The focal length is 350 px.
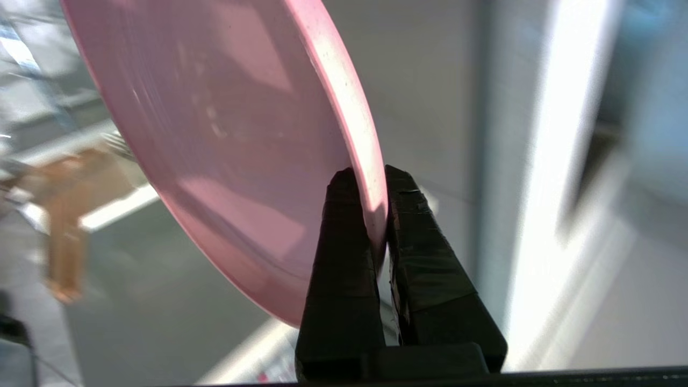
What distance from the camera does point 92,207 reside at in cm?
29.4

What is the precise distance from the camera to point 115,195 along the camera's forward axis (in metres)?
0.30

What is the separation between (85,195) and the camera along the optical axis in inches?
11.36

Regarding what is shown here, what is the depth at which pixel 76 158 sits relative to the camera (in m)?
0.28

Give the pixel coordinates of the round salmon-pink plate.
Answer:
(226, 140)

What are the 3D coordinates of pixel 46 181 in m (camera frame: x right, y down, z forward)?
(-0.229, -0.010, 0.270)

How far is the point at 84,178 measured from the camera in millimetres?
285

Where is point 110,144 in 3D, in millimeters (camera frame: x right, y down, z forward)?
(-191, -41, 288)

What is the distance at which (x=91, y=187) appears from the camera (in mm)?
290

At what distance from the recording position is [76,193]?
284 mm

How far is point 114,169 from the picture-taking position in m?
0.30
